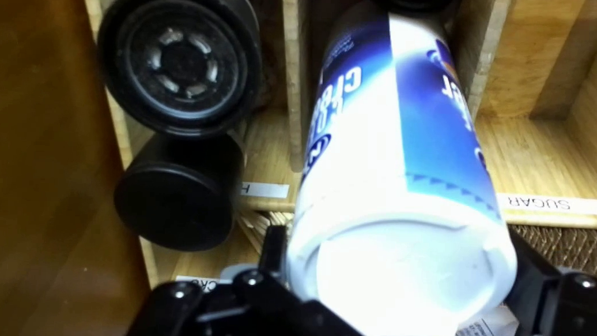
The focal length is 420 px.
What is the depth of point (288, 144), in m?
0.30
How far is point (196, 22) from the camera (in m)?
0.15
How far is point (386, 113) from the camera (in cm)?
15.6
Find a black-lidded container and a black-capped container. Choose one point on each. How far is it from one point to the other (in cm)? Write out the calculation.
Black-lidded container: at (177, 190), depth: about 19.7 cm
Black-capped container: at (177, 38), depth: about 15.9 cm
Offset in the image plane: about 5.7 cm
Depth offset = 19.7 - 15.9 = 3.8 cm
Distance = sqrt(offset in the image plane^2 + depth offset^2) = sqrt(5.7^2 + 3.8^2) = 6.9 cm
